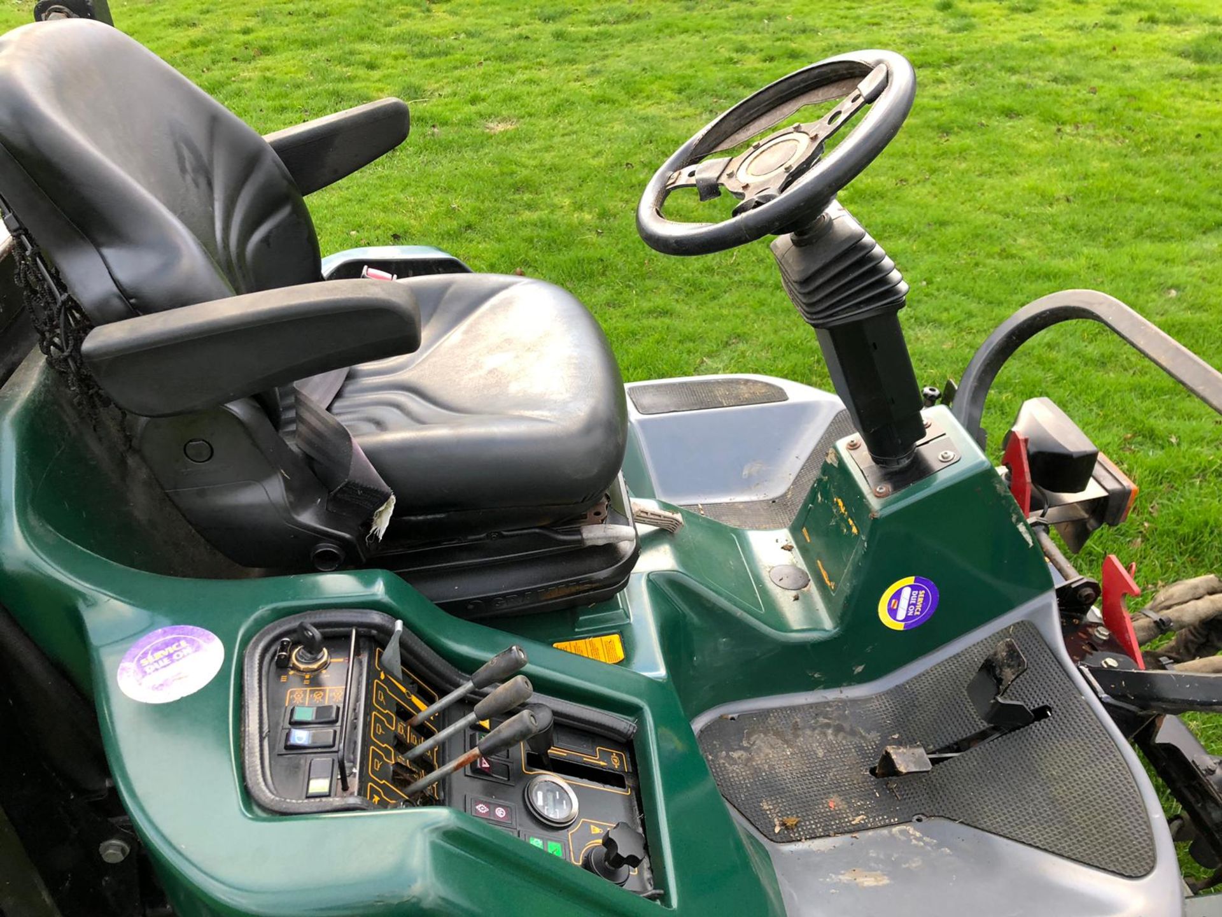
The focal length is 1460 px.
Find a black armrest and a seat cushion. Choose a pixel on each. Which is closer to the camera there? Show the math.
Black armrest: at (249, 344), depth ≈ 143.8 cm
Seat cushion: at (492, 409), depth ≈ 173.5 cm
Depths: 143.8 < 173.5
Closer to the camera: black armrest
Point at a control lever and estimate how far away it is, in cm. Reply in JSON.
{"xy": [483, 749], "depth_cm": 139.0}
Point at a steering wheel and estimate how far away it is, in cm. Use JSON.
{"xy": [783, 154], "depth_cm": 163.2}
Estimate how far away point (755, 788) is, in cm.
183.9
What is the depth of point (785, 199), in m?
1.56
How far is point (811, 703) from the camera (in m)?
1.94
